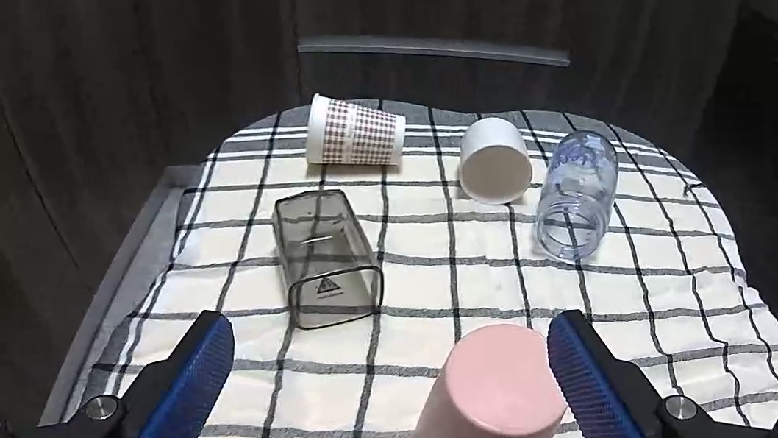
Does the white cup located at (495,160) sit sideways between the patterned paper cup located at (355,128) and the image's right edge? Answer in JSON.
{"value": "yes"}
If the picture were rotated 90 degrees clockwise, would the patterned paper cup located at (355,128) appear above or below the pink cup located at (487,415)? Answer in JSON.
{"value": "above"}
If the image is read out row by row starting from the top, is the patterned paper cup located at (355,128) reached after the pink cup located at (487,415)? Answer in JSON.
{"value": "no"}
